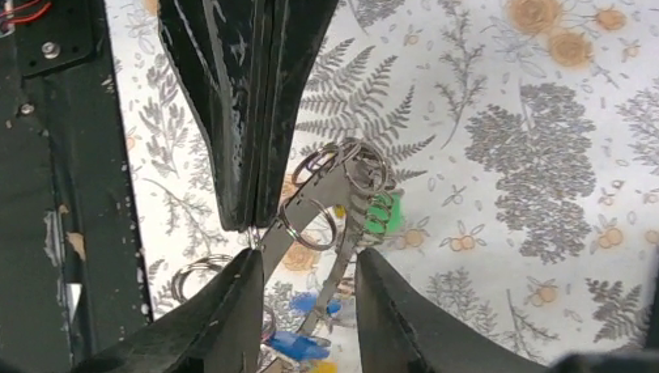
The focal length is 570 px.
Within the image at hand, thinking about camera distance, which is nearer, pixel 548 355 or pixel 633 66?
pixel 548 355

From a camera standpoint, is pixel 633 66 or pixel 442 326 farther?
pixel 633 66

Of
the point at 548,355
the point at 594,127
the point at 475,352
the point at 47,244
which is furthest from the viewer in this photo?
the point at 47,244

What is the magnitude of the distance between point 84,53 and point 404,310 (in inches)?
17.88

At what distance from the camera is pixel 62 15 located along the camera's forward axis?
48.6cm

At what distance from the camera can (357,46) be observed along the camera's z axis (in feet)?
1.473

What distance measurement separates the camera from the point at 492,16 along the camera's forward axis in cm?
44.1

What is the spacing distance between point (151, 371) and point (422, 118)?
0.373 meters

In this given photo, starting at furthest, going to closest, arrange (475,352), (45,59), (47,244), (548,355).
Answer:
(45,59) → (47,244) → (548,355) → (475,352)

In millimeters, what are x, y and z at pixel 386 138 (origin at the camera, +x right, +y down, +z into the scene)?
(42, -36, 424)

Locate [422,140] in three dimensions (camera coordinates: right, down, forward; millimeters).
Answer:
(69, -34, 420)

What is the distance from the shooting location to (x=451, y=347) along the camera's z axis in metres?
0.083

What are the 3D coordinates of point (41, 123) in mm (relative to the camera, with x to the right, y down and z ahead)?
(-241, -53, 463)

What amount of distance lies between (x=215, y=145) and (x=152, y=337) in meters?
0.093

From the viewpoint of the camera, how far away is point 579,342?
368mm

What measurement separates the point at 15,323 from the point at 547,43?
1.487ft

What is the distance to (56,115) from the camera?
0.465 m

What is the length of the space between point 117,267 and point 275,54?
324 mm

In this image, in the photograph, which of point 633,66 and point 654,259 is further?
point 633,66

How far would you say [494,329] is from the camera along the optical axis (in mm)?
377

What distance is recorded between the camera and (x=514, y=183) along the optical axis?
15.83 inches

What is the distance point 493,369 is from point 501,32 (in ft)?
1.329

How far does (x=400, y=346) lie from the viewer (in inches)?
3.31
